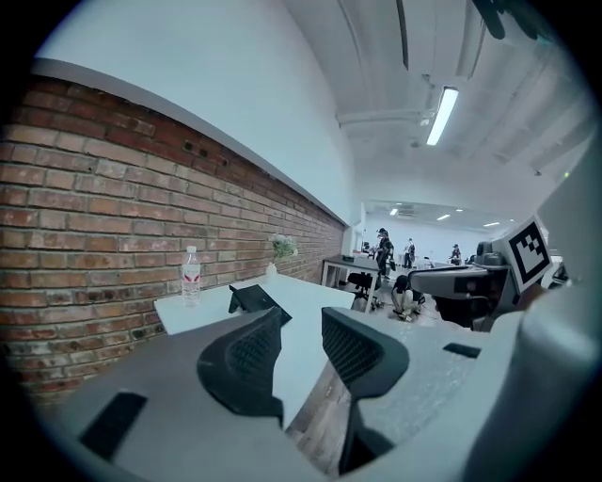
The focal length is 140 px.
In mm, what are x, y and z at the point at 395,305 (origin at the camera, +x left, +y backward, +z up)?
(-1618, -2091, -1146)

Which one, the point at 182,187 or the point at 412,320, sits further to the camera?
the point at 412,320

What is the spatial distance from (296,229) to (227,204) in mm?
739

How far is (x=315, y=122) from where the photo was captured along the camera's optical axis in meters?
1.113

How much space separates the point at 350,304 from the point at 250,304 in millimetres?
498

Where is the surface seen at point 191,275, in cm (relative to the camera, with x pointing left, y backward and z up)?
(38.5, -41.5, -12.4)

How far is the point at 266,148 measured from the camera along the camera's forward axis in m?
0.663

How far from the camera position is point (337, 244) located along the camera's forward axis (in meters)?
2.825

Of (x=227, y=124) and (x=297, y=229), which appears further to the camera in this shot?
(x=297, y=229)

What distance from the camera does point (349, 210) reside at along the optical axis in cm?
281.4

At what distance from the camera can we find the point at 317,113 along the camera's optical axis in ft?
3.659

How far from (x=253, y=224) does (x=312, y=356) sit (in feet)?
2.434

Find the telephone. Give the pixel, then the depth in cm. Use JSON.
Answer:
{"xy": [256, 299], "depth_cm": 45.8}

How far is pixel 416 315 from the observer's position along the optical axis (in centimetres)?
194.0

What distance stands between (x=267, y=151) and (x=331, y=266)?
84.10 inches

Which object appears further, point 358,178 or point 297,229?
point 358,178

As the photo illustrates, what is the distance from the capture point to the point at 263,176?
87.0cm

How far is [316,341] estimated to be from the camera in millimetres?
388
